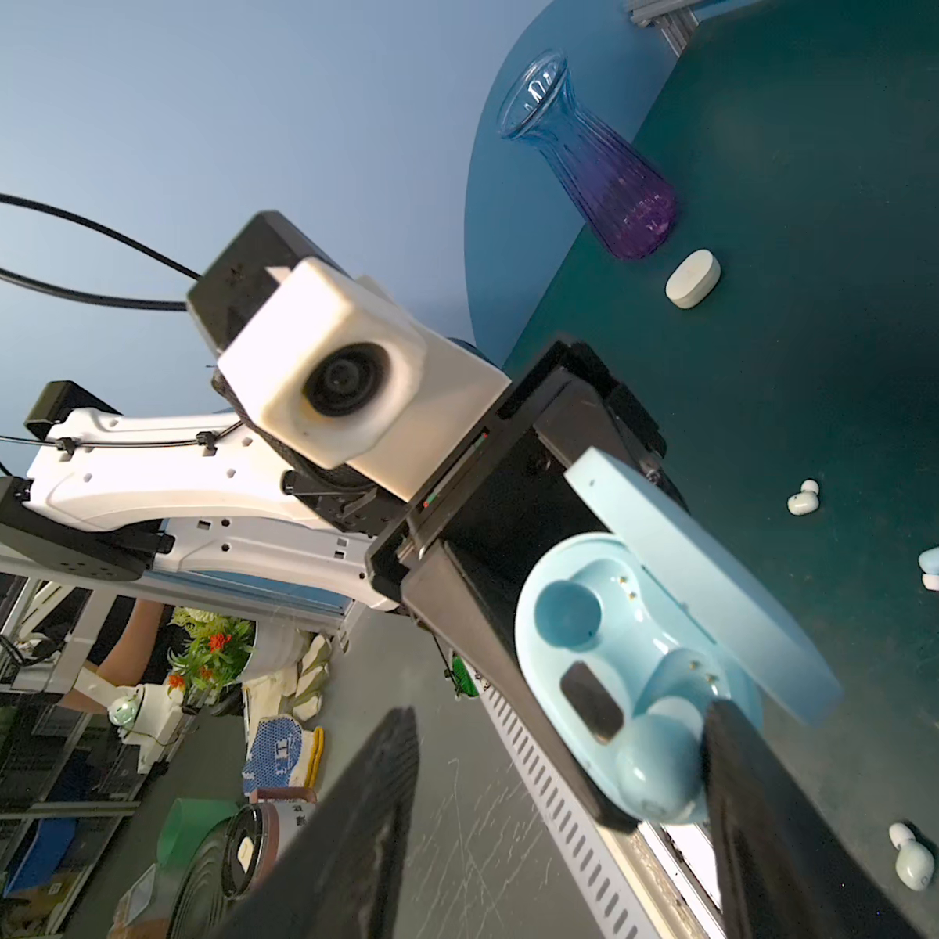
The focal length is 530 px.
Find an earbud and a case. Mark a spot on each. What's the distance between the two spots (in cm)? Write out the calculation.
Earbud: at (660, 771), depth: about 9.1 cm
Case: at (567, 617), depth: about 11.5 cm
Gap in the image plane: about 2.3 cm
Depth gap = 11.5 - 9.1 = 2.4 cm
Total distance = sqrt(gap in the image plane^2 + depth gap^2) = sqrt(2.3^2 + 2.4^2) = 3.3 cm
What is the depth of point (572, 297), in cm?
74.0
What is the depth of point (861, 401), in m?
0.411
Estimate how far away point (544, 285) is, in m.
0.817
